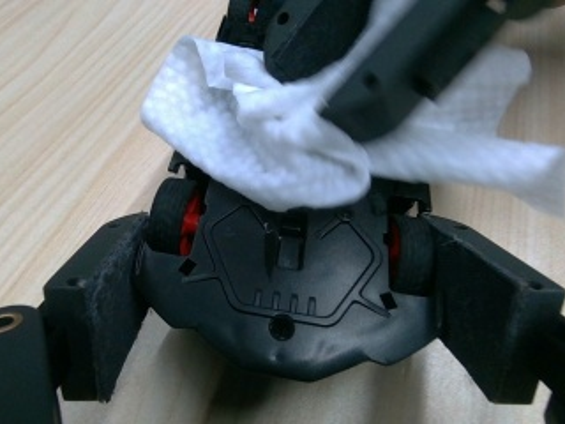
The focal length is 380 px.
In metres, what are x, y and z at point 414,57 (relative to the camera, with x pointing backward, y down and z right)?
(-0.073, -0.029, 0.024)

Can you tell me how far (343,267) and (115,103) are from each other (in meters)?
0.14

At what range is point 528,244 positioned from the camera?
5.04 inches

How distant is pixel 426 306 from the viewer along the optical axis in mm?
80

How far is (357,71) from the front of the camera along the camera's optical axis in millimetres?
74

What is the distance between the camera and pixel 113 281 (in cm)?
6.8

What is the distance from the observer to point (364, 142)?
9.0 cm

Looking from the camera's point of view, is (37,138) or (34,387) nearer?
(34,387)

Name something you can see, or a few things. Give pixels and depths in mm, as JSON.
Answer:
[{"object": "black toy car", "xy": [288, 283], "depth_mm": 78}, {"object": "wipe", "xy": [271, 133], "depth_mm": 84}]

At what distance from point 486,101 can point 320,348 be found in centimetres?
6.7

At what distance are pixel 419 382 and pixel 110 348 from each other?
0.261 feet

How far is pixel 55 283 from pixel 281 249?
0.04m

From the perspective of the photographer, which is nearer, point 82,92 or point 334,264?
point 334,264

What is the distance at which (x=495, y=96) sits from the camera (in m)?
0.09

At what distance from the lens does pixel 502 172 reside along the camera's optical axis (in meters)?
0.09

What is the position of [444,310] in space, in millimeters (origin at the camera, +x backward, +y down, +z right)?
(-81, 20, 33)

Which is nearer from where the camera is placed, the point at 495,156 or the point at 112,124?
the point at 495,156

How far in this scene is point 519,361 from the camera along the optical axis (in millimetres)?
67
